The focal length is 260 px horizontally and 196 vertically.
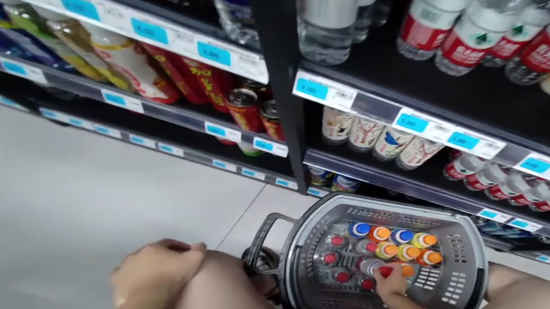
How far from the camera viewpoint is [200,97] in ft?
2.170

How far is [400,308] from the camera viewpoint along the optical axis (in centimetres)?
39.2

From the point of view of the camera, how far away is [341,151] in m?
0.617

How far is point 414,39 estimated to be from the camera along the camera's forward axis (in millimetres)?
320

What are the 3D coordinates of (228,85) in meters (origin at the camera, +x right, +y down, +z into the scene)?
(-0.072, -0.169, 0.584)

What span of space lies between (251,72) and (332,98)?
109mm

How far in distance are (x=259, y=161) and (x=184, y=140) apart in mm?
249

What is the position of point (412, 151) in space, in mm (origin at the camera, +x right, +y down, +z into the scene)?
(263, -13, 469)

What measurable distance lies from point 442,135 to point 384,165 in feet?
0.937

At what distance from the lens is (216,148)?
1014 mm

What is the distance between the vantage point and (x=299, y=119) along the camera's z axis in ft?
1.577

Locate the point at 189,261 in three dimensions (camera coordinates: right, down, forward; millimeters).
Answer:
(-114, 206, 434)

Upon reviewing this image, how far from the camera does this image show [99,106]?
3.711 feet

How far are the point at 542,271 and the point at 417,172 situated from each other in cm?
93.7

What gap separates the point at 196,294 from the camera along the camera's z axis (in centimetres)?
41.3

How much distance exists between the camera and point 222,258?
493 millimetres
